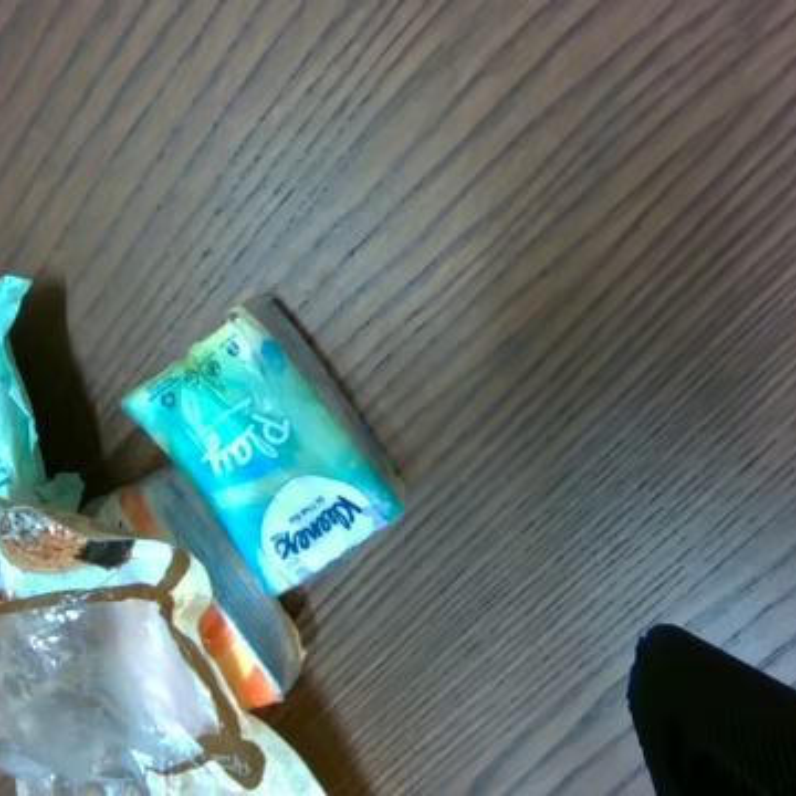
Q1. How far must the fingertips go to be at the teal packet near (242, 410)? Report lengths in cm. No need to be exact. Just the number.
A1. 11

